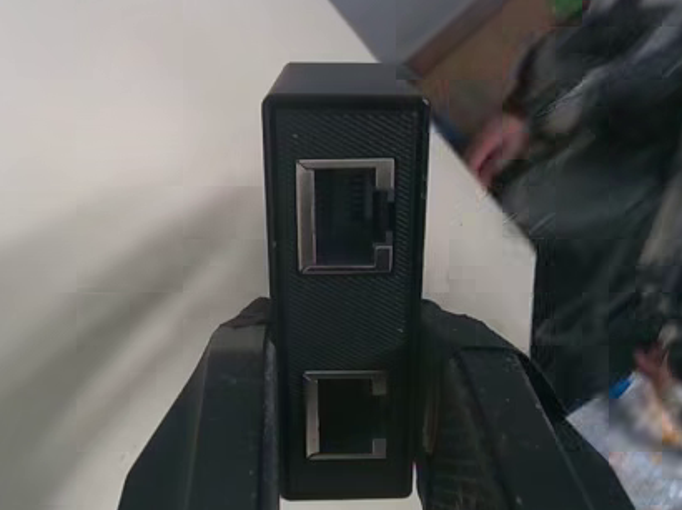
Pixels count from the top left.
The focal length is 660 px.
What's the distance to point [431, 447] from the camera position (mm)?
79 mm
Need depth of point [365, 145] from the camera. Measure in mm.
81 mm
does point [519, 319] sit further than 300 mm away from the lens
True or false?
true
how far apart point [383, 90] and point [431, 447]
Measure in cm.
4.4 cm
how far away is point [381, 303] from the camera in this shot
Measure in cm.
8.4 cm
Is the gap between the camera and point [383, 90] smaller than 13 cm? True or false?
true
